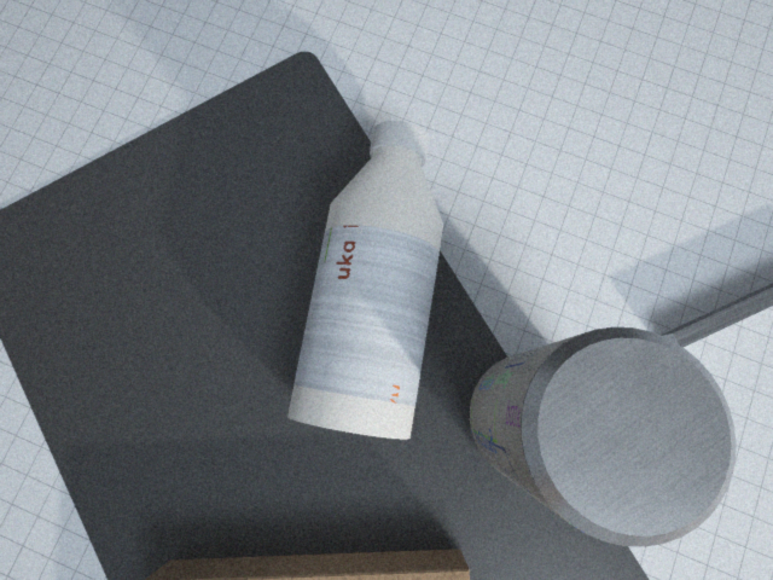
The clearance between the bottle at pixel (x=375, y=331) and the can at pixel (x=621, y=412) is 3 cm.
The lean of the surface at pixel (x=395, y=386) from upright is 50°.
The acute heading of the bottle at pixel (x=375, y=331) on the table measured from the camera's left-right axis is 80°.
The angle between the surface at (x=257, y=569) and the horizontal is 90°.
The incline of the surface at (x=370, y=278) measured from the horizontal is 1°.
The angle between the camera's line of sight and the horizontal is 79°.
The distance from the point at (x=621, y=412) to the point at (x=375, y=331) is 11 cm.
